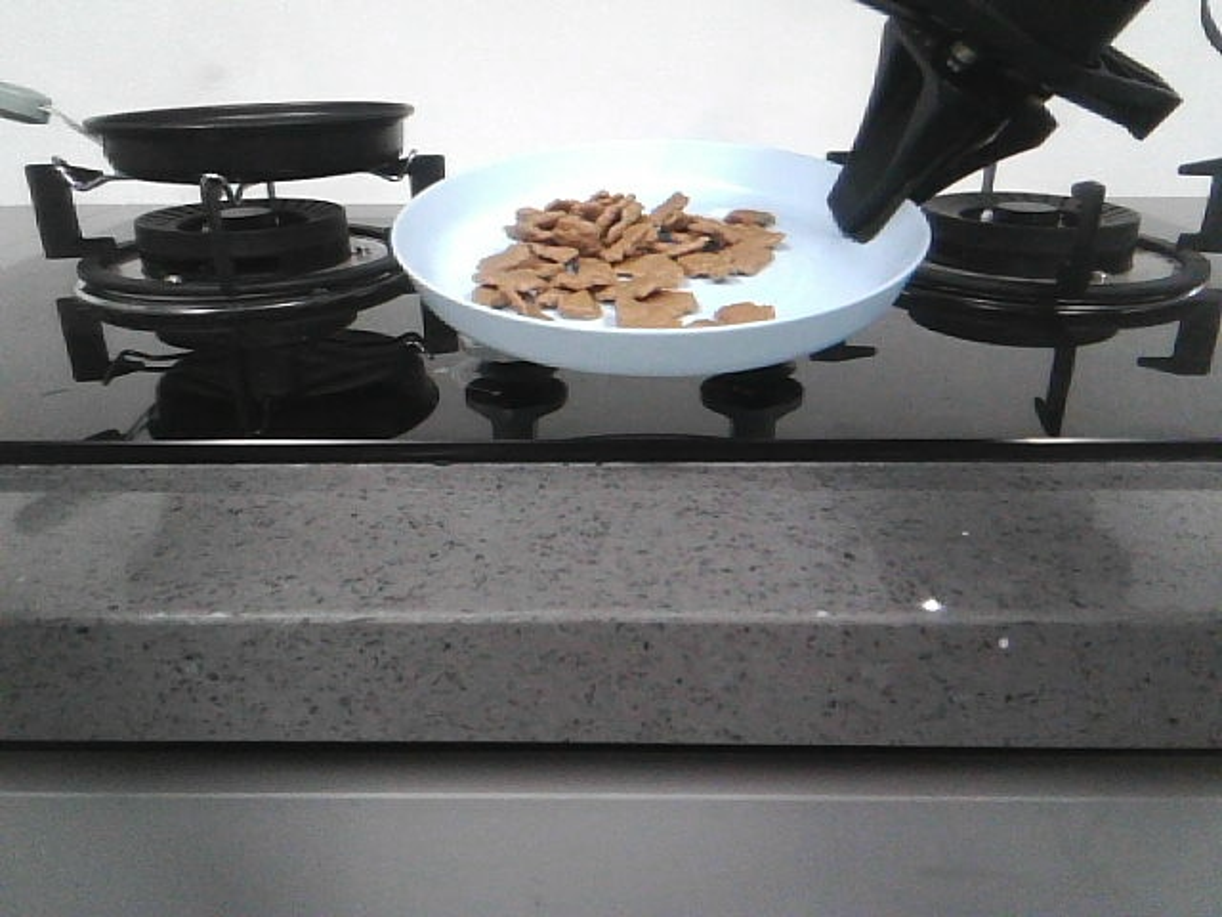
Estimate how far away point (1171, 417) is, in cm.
84.6
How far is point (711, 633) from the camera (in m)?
0.234
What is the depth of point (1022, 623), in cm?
23.1
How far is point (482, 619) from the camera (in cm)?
23.4
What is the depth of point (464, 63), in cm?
75.1
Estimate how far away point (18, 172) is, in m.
0.793
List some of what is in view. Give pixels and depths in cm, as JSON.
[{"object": "brown meat pieces", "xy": [625, 258], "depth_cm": 32.8}, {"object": "black glass gas cooktop", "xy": [195, 327], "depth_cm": 45.3}]
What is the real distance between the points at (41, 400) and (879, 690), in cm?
87.4
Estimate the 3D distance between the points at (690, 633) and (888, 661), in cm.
5.1
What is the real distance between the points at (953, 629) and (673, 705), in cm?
7.3
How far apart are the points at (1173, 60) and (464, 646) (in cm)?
78.3
